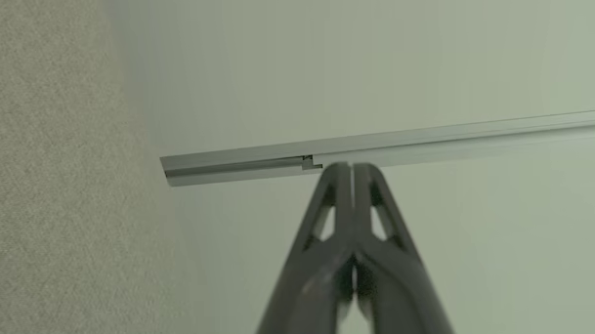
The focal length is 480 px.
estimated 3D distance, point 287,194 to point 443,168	0.25m
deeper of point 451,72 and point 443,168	point 443,168
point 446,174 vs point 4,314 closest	point 4,314
